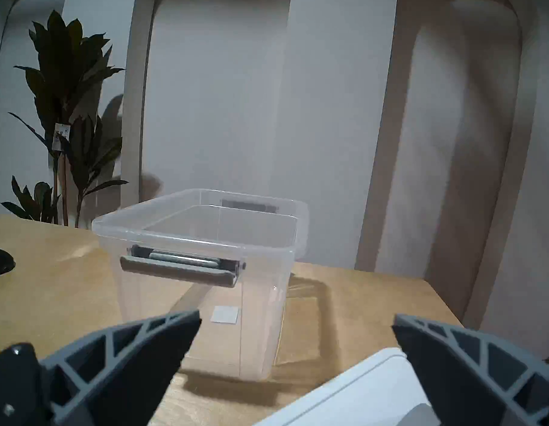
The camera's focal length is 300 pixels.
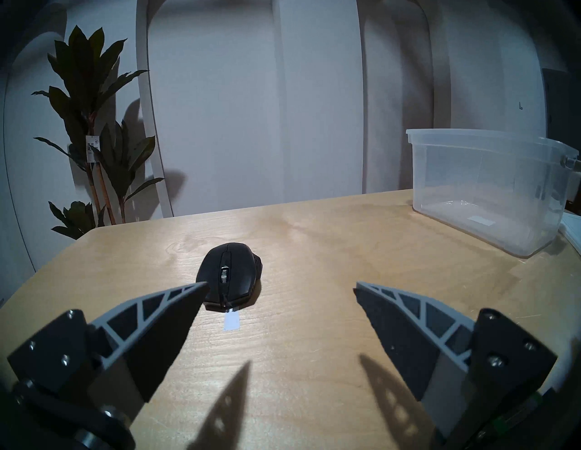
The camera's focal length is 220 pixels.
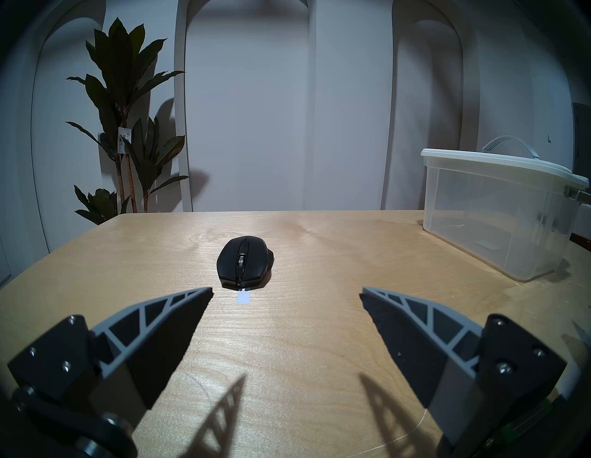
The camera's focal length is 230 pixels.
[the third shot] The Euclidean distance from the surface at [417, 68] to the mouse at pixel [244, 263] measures 2.02 metres.
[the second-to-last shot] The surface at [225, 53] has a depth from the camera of 1.21 metres.
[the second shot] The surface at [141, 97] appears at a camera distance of 1.05 metres.
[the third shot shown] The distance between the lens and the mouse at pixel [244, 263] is 0.26 metres.
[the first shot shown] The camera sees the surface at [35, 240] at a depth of 0.65 metres.
